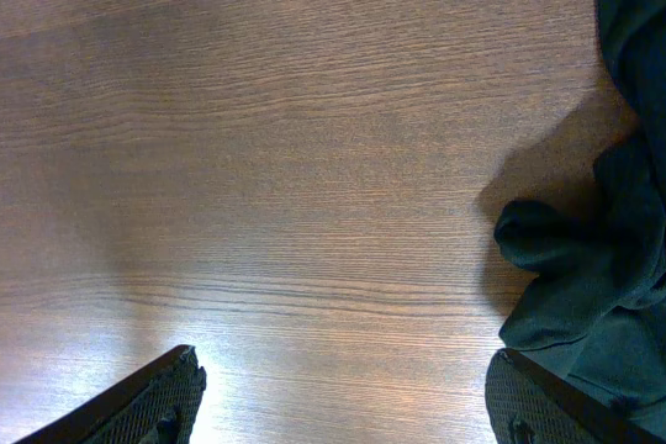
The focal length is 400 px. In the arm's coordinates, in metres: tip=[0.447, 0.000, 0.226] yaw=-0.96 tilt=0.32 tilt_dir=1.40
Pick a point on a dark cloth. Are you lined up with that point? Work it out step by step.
Dark cloth: at (624, 320)
Spot straight below the gripper: (411, 207)
Offset right in the picture ≈ 0.148 m
Offset up in the picture ≈ -0.064 m
Picture right, in the arm's axes = (cos(yaw), sin(yaw)) = (cos(-0.96), sin(-0.96)) = (0.574, -0.819)
Picture up, in the arm's axes = (-sin(yaw), cos(yaw)) = (0.819, 0.574)
Move = offset right × picture right + offset up × picture up = 0.148 × (0.574, -0.819) + (-0.064) × (0.819, 0.574) = (0.033, -0.158) m
Goal = tip + move = (0.447, 0.000) + (0.033, -0.158) = (0.480, -0.158) m
Distance to move = √(0.033² + (-0.158)²) = 0.161 m
Lined up (within 0.02 m)? 0.161 ≥ 0.02, so no
